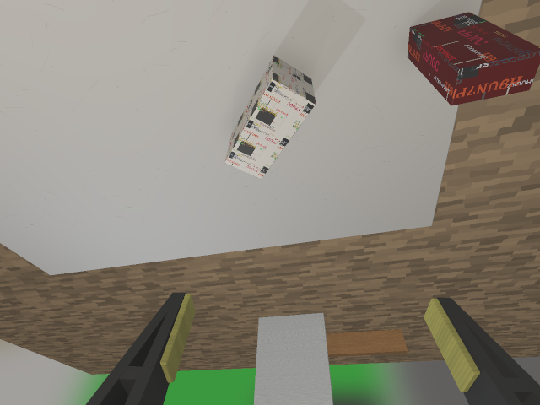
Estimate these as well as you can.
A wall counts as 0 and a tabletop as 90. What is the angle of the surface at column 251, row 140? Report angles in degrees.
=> 90
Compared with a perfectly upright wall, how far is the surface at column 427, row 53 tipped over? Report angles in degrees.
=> 0
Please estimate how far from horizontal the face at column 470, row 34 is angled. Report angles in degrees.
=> 90
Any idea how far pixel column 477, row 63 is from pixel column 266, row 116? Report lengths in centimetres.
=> 24.9
